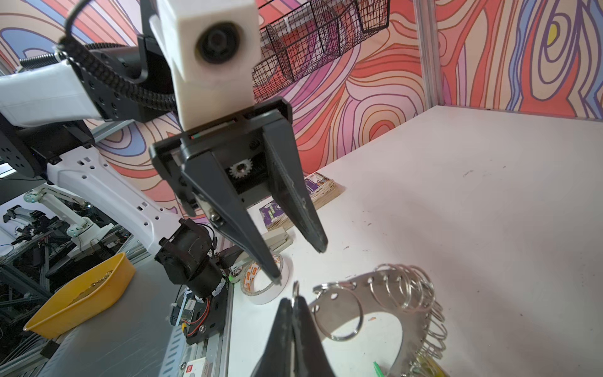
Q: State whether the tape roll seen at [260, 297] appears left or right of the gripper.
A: left
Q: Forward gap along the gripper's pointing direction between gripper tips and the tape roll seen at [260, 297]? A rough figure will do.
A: 183 mm
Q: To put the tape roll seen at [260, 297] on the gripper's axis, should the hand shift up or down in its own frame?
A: down
